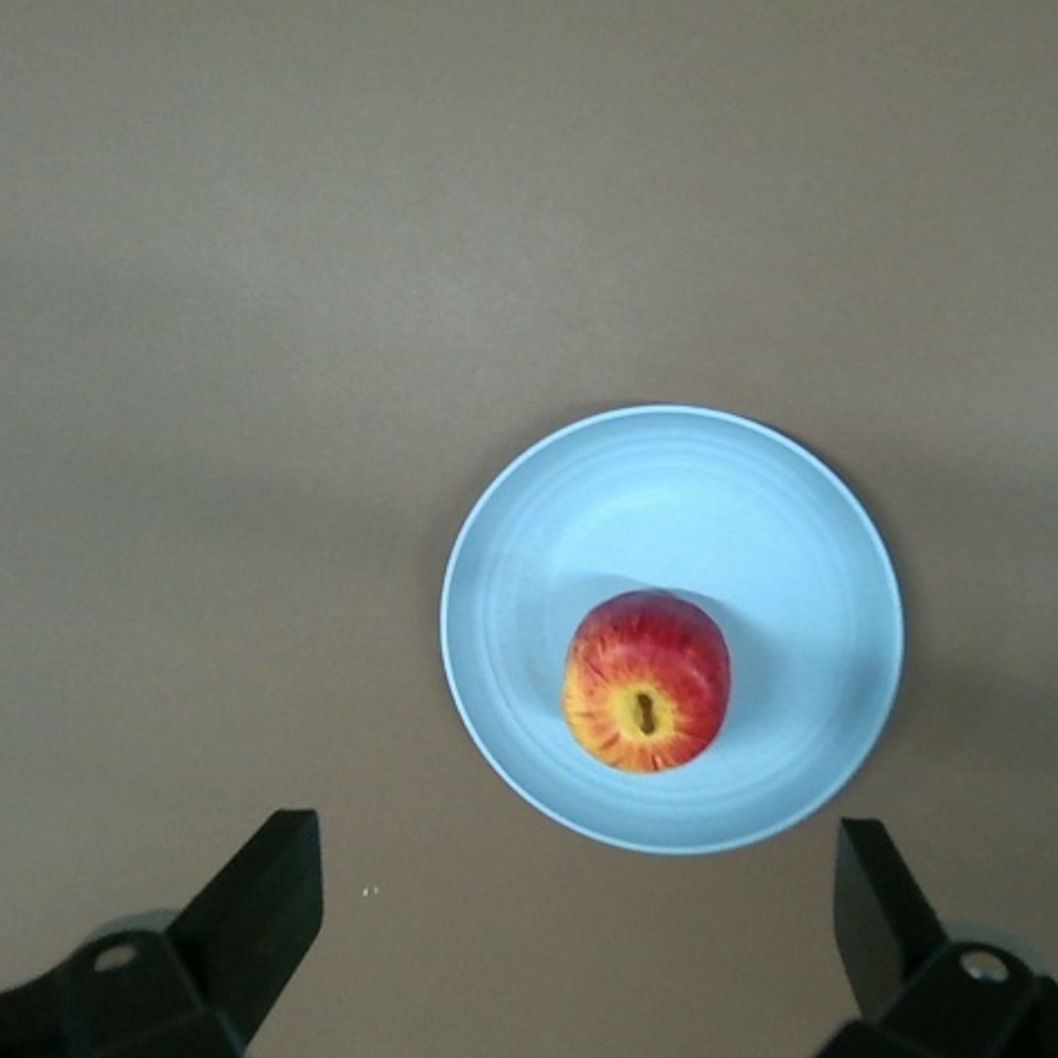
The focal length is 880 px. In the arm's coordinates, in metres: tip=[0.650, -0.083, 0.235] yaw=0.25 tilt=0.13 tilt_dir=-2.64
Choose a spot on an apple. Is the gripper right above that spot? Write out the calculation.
Apple: pixel (650, 673)
Where the gripper would land: (663, 645)
Error right in the image ≈ -0.005 m
Error up in the image ≈ -0.011 m
Image right, in the arm's axes = (cos(yaw), sin(yaw)) = (cos(0.25), sin(0.25)) = (0.969, 0.247)
Image up, in the arm's axes = (-sin(yaw), cos(yaw)) = (-0.247, 0.969)
Move = error right · image right + error up · image up = -0.005 · (0.969, 0.247) + (-0.011) · (-0.247, 0.969) = (-0.002, -0.012) m
Target = tip + move = (0.650, -0.083) + (-0.002, -0.012) = (0.648, -0.095) m
Distance to move = √((-0.002)² + (-0.012)²) = 0.012 m
Lined up (within 0.02 m)? 0.012 < 0.02, so yes
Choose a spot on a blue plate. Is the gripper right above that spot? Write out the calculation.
Blue plate: pixel (695, 504)
Where the gripper would land: (663, 645)
Error right in the image ≈ 0.010 m
Error up in the image ≈ 0.049 m
Image right, in the arm's axes = (cos(yaw), sin(yaw)) = (cos(0.25), sin(0.25)) = (0.969, 0.247)
Image up, in the arm's axes = (-sin(yaw), cos(yaw)) = (-0.247, 0.969)
Move = error right · image right + error up · image up = 0.010 · (0.969, 0.247) + 0.049 · (-0.247, 0.969) = (-0.002, 0.050) m
Target = tip + move = (0.650, -0.083) + (-0.002, 0.050) = (0.648, -0.033) m
Distance to move = √((-0.002)² + 0.050²) = 0.050 m
Lined up (within 0.02 m)? 0.050 ≥ 0.02, so no
